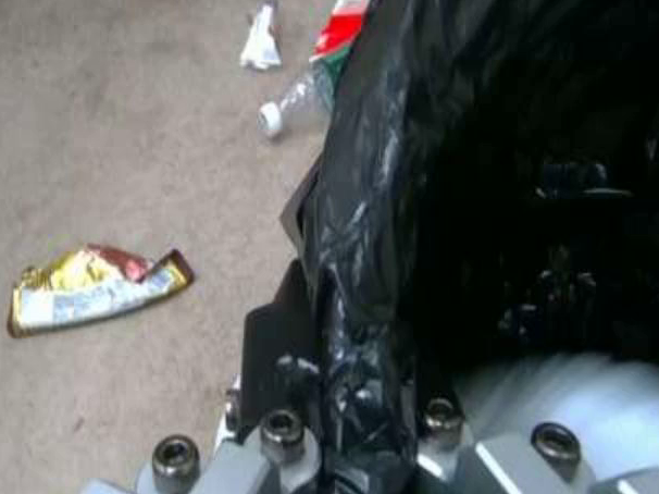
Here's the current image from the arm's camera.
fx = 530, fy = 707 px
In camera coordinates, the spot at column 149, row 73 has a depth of 33 inches.
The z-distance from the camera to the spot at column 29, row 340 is 22 inches.
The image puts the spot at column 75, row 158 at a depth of 28 inches.
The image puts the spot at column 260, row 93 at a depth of 31 inches.
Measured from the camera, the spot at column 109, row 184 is 27 inches away.
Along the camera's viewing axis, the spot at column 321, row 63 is 29 inches out.
